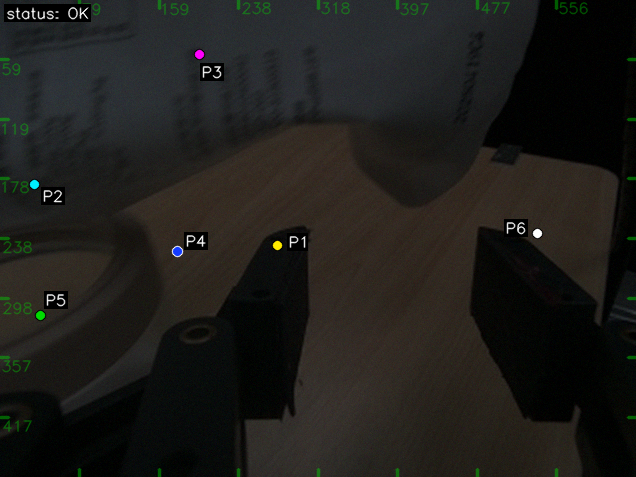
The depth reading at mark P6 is 279 millimeters.
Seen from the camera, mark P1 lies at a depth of 93 millimeters.
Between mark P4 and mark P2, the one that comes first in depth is mark P2.
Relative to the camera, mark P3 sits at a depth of 91 millimeters.
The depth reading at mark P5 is 243 millimeters.
